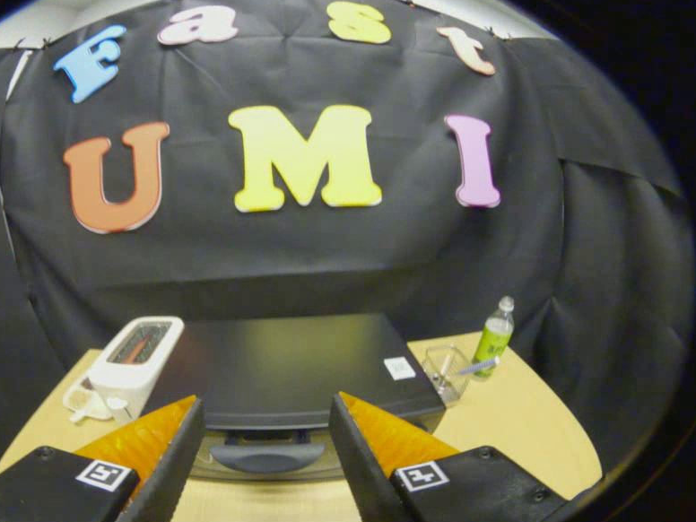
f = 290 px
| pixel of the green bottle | [493, 334] |
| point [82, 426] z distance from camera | 26.3 centimetres |
